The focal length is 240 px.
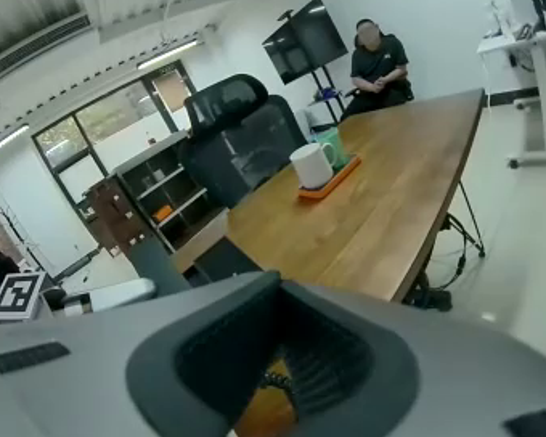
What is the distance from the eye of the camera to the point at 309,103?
3.058 m

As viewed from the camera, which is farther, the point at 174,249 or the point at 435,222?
the point at 174,249

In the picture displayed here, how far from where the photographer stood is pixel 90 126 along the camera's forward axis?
11.228 feet

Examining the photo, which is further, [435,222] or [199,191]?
[199,191]

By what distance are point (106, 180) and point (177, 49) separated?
8.927 ft

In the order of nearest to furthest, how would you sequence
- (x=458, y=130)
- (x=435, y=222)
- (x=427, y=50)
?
(x=435, y=222) → (x=458, y=130) → (x=427, y=50)

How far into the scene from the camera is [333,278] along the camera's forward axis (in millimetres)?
356

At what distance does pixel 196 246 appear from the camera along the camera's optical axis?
66.9 centimetres

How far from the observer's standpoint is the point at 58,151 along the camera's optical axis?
3265mm

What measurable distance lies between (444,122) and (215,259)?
619 mm

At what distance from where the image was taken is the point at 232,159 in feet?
2.665

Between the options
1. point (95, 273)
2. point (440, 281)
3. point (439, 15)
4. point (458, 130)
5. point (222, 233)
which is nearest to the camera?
point (458, 130)

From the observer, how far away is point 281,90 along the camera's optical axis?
3266 mm

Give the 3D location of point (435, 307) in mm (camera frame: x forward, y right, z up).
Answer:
(808, 585, -354)

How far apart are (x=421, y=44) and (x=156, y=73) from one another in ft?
13.911

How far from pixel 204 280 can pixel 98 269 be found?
12.140ft

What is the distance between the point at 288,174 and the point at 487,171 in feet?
4.254

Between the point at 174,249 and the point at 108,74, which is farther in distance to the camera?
the point at 108,74

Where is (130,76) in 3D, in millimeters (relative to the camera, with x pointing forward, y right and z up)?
(3404, -2557, 2360)

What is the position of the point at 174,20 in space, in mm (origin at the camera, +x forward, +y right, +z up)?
(2506, -1436, 2682)

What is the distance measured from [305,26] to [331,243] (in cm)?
251.5

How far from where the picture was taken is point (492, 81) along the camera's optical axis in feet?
4.356

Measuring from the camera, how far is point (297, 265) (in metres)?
0.416
